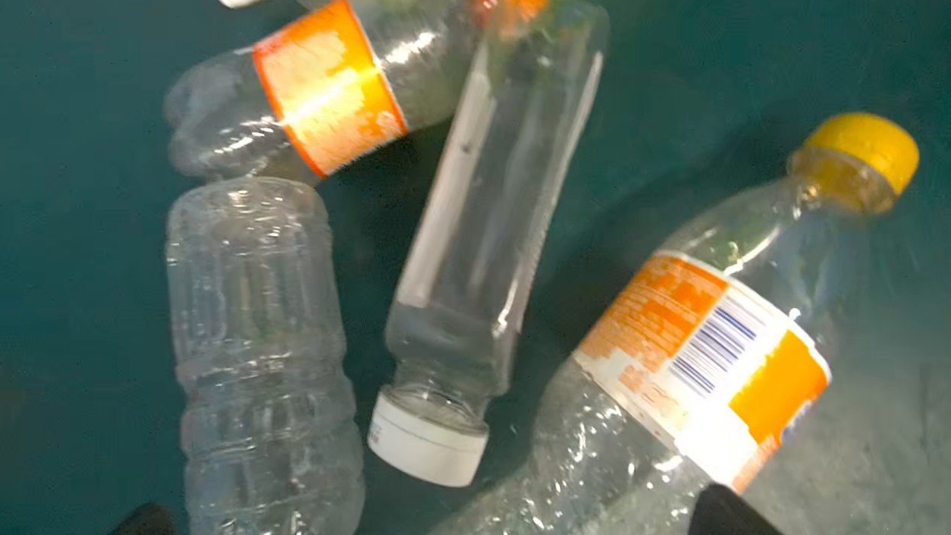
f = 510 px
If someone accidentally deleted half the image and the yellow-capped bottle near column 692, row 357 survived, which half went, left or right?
left

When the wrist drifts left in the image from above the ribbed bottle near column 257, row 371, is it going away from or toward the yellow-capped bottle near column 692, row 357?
away from

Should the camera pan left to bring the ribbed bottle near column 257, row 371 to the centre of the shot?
yes

